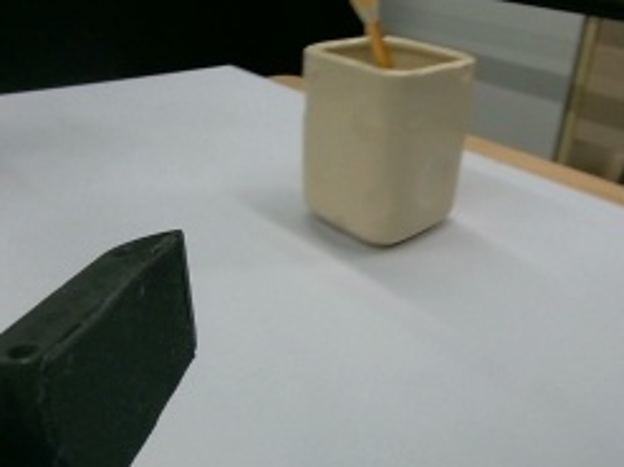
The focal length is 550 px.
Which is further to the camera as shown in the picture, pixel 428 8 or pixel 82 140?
pixel 428 8

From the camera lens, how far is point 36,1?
1077 millimetres

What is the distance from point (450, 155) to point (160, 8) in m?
1.104

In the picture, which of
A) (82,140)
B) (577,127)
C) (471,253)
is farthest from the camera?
(577,127)

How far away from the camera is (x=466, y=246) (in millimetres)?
331

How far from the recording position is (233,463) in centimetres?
20.0

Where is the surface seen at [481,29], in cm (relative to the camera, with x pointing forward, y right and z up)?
(150.8, 48.6, 58.8)

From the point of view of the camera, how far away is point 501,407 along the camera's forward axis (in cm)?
21.7

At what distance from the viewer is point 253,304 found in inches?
11.05

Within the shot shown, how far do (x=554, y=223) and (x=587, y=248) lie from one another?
0.035m

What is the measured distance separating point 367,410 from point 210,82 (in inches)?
20.23

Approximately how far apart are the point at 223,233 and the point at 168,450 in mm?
158

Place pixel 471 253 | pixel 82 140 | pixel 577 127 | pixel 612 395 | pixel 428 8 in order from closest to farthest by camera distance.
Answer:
pixel 612 395 → pixel 471 253 → pixel 82 140 → pixel 577 127 → pixel 428 8

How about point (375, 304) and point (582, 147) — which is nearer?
point (375, 304)

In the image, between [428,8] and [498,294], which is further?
[428,8]

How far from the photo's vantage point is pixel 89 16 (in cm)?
115.0

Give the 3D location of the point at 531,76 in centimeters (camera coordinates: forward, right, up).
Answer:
(143.9, 60.8, 43.4)

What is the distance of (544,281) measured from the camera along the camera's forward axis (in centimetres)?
29.7

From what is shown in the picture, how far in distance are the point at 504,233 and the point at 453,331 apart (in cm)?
11.4

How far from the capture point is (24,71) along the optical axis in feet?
3.646

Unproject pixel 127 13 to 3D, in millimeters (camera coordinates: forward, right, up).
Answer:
(1199, -380, 461)

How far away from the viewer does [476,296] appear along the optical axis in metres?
0.285

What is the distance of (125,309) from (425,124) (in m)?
0.241
